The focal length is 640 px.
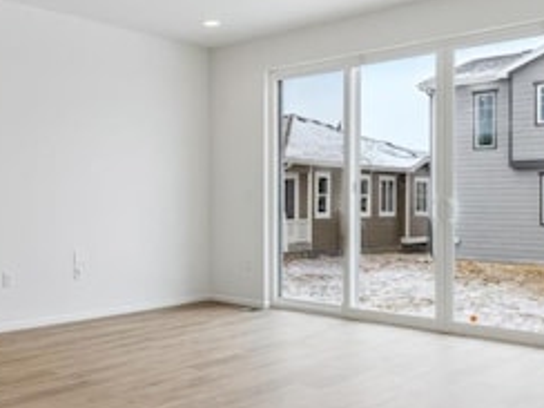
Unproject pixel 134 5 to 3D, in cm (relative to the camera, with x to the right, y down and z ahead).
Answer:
(-125, -178, 569)

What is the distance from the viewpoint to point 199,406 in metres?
3.50

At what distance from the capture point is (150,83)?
264 inches

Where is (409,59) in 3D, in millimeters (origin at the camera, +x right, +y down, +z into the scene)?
(1193, -1300, 6060)

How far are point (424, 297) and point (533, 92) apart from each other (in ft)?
6.30

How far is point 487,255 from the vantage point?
564 cm

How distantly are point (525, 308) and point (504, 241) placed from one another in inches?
21.7

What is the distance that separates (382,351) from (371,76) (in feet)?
8.87

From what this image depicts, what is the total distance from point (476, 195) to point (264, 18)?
8.30ft

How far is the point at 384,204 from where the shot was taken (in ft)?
20.7

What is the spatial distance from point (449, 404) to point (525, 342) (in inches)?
74.3

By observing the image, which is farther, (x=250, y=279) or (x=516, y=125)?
(x=250, y=279)

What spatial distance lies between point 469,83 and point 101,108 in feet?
11.0

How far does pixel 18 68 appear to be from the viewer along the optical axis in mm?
5466

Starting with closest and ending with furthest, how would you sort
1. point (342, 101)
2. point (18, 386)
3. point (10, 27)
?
point (18, 386) → point (10, 27) → point (342, 101)

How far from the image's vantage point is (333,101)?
21.5 feet

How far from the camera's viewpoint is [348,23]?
248 inches

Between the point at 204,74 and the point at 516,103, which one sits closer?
the point at 516,103

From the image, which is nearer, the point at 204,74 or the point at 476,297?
the point at 476,297

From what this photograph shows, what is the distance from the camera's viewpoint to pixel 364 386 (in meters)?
3.99

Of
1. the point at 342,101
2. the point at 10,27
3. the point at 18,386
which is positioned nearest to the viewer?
the point at 18,386

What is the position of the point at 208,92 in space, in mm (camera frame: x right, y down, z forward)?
(-767, -1285, 7429)

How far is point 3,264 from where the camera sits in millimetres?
5316
